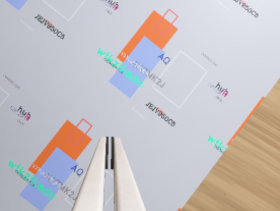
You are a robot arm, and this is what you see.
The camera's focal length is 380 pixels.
Q: Compute the depth of the surface at x=136, y=8 in camera coordinates. (in cm)
A: That's 30.2 cm.
Q: I need to know: is the surface at x=81, y=152 over 60 cm from the camera?
A: no
Q: the depth at the surface at x=229, y=183? (in cm)
A: Depth: 30.0 cm.
